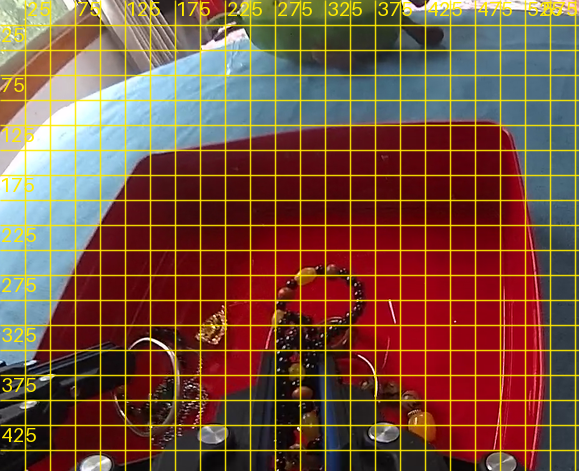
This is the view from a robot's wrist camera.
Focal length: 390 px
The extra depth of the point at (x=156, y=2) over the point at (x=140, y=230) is 1.503 m.
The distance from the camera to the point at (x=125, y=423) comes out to 0.211 m.
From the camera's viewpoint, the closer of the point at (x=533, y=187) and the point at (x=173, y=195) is the point at (x=533, y=187).
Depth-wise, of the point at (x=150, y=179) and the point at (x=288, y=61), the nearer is the point at (x=150, y=179).
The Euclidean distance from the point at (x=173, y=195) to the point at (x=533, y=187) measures 0.263 m.
